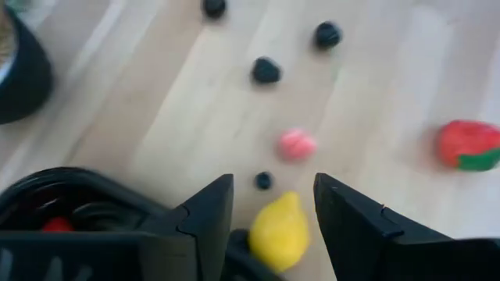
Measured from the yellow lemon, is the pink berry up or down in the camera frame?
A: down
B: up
B: up
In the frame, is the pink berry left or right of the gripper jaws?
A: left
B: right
B: right
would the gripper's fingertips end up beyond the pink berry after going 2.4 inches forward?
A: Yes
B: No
B: No
